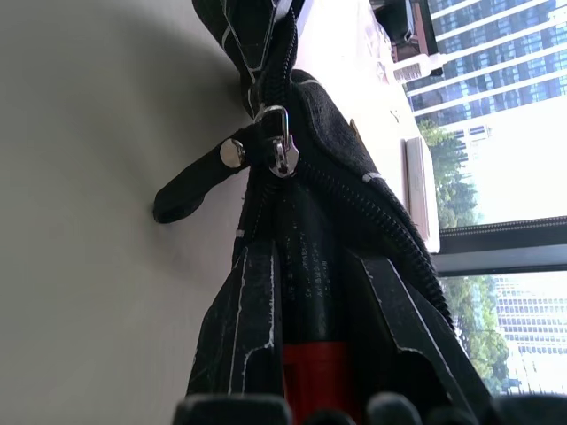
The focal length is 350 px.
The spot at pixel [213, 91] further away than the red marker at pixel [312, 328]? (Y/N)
Y.
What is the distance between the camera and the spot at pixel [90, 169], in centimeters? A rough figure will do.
13 cm.
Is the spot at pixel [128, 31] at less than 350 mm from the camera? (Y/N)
Y.
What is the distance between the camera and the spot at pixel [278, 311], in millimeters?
64 mm.
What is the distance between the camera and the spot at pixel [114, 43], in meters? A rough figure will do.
0.15 m.
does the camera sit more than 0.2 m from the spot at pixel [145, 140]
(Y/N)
N.
